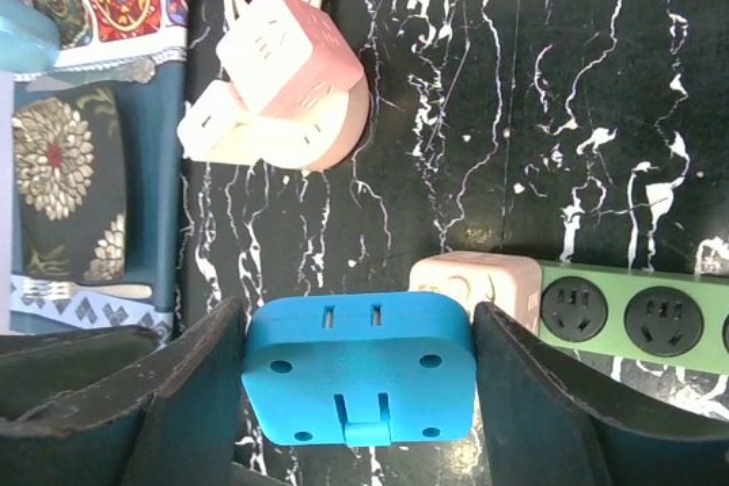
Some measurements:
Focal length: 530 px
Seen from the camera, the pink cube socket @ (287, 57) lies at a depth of 31.5 centimetres.
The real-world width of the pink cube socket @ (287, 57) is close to 8.1 centimetres.
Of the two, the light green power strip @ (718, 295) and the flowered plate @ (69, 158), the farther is the flowered plate.
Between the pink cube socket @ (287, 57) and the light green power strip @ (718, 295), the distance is 26.6 centimetres.
